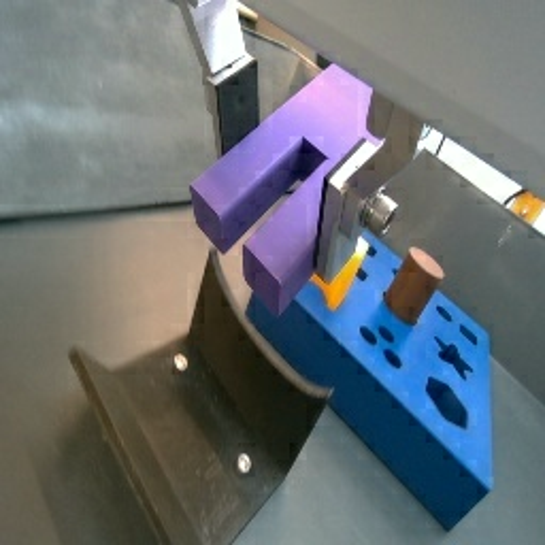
Prompt: Tell me the distance from the viewpoint to point <64, 139>.
Response: 12.9 in.

Prompt: I want to know how far point <60, 135> is from the camera.
Response: 12.8 in.

Prompt: What's the range from the camera to point <248, 337>?
Response: 9.5 in.

Prompt: For point <230, 452> and point <164, 173>, whose distance to the camera is larger?
Response: Point <164, 173>.

